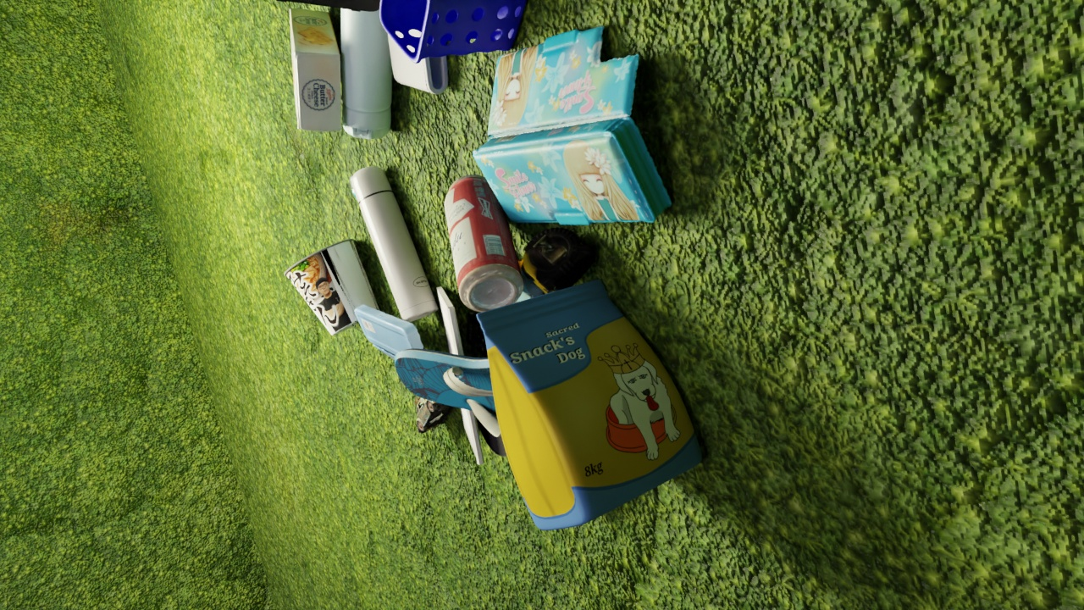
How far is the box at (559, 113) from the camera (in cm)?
73.5
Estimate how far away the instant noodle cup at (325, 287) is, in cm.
125.4
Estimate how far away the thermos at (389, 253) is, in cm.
109.9
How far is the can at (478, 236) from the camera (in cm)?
84.1
